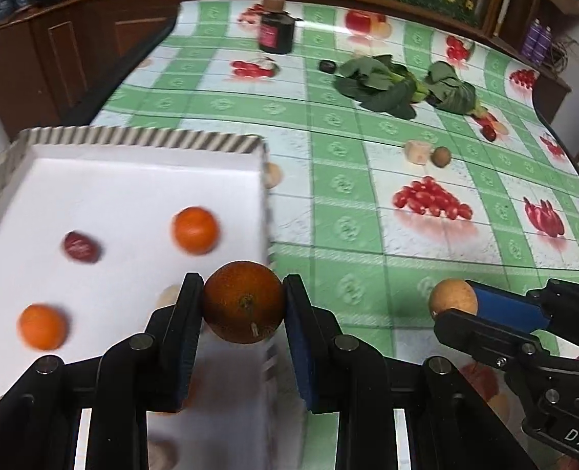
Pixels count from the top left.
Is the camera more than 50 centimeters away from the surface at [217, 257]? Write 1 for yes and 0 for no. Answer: 0
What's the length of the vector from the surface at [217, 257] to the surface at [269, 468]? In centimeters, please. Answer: Around 14.2 centimeters
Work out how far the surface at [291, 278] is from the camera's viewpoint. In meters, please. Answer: Around 0.119 meters
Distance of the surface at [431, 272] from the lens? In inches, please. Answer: Around 9.5 inches
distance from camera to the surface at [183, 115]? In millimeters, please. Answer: Around 313 millimeters
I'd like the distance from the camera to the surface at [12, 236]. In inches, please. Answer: Around 7.1 inches
